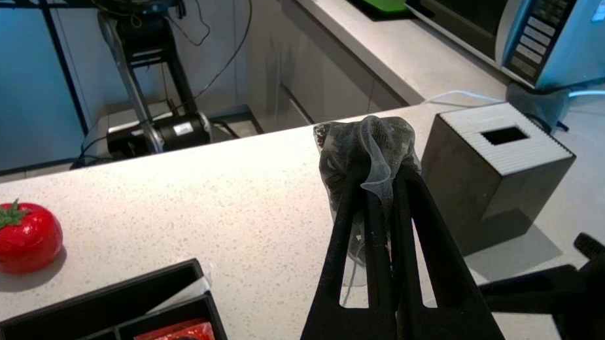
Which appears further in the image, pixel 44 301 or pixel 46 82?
pixel 46 82

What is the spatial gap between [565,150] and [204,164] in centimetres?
49.6

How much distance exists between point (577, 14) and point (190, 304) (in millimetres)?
790

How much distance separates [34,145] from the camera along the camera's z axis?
1713mm

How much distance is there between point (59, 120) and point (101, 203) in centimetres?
128.3

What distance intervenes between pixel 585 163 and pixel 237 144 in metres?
0.608

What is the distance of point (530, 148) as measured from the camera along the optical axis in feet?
1.619

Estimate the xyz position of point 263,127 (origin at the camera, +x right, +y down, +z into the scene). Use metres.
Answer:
(-0.156, -0.180, 1.886)

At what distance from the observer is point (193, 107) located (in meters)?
1.463

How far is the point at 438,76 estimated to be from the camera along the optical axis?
0.901 metres

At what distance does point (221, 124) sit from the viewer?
1.901 meters

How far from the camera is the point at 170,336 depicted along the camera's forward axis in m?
0.398

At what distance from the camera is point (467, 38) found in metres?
0.951

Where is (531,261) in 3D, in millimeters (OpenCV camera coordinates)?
(316, 125, 550)

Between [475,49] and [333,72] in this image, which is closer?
[475,49]

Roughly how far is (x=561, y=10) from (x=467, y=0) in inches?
8.94

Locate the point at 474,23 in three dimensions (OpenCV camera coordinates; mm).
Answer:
(379, -320, 921)

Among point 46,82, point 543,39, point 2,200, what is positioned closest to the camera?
point 2,200

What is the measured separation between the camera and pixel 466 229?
52.1 cm

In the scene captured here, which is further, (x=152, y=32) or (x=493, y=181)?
(x=152, y=32)

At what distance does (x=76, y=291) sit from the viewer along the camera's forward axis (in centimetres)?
49.4

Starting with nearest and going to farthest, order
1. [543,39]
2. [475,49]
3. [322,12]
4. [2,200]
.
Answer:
1. [2,200]
2. [543,39]
3. [475,49]
4. [322,12]

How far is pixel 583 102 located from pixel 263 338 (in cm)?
82.3
